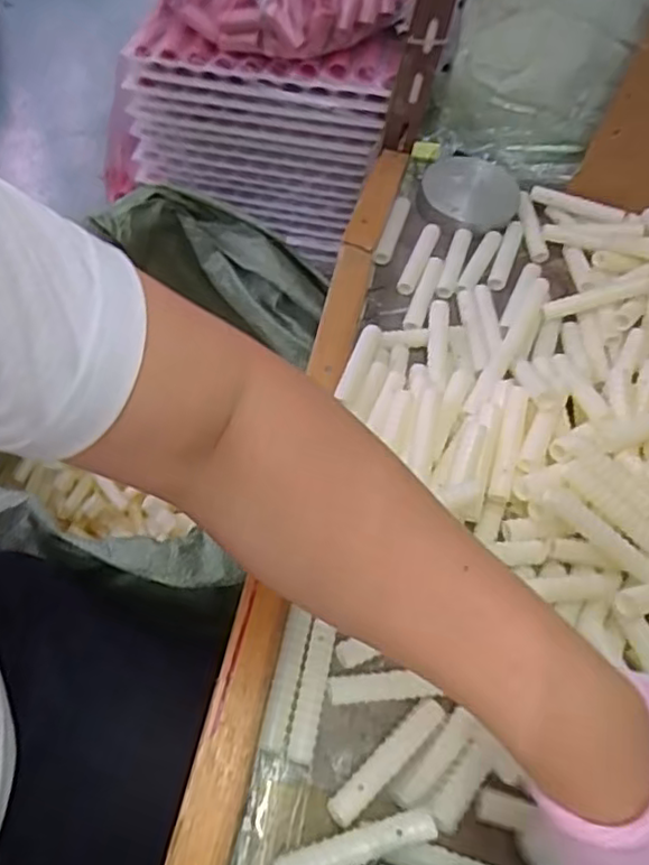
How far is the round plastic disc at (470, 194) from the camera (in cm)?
64.8
